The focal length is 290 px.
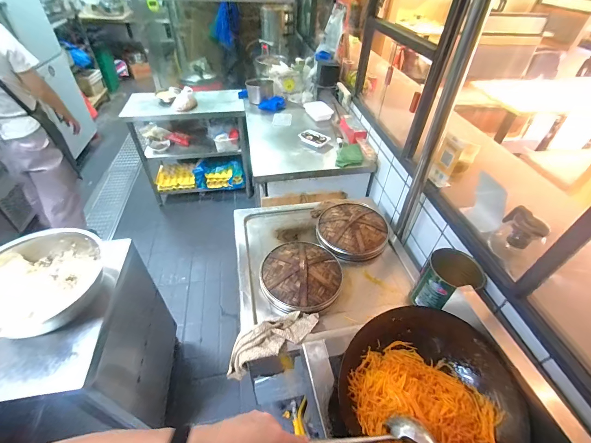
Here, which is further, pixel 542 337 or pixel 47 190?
pixel 47 190

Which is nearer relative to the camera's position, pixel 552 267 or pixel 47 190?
pixel 552 267

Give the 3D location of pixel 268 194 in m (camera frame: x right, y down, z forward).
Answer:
(-0.134, -0.133, 1.418)

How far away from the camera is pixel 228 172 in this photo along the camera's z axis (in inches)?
86.59

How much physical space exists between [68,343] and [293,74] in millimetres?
1850

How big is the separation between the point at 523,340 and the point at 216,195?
2102 millimetres

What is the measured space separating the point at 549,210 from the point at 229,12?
2.607m

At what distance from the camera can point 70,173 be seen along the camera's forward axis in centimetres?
166.7

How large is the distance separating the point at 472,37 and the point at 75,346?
1.295 m

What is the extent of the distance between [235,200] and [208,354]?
4.022ft

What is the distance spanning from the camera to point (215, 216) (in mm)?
2343

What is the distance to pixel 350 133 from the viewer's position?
152.2 centimetres

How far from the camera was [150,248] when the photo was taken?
1.944m

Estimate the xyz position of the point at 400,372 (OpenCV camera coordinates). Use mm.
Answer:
(240, 344, 651)

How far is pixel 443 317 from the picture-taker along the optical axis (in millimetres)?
716

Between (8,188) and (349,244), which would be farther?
(8,188)

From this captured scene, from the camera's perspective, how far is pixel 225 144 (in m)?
2.034

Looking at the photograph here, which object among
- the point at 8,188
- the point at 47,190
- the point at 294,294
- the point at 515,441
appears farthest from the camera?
the point at 8,188

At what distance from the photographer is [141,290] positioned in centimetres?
104.7

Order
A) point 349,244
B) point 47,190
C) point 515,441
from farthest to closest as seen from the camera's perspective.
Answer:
point 47,190 → point 349,244 → point 515,441

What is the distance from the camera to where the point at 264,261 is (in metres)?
1.011

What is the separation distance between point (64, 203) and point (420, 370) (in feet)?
6.461

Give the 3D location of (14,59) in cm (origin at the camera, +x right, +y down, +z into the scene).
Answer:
(-125.7, -72.4, 127.6)
